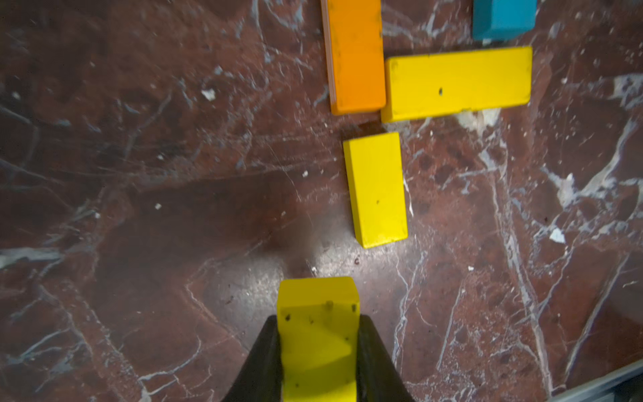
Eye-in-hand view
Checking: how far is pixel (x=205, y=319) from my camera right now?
Pixel (x=205, y=319) sits about 14.1 centimeters away.
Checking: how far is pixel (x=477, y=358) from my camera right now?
Pixel (x=477, y=358) sits about 18.4 centimeters away.
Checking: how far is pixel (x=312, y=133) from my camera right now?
Pixel (x=312, y=133) sits about 13.3 centimeters away.
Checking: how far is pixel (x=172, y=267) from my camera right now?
Pixel (x=172, y=267) sits about 13.2 centimeters away.
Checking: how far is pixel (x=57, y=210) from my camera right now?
Pixel (x=57, y=210) sits about 11.8 centimeters away.
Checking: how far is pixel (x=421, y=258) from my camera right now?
Pixel (x=421, y=258) sits about 16.0 centimeters away.
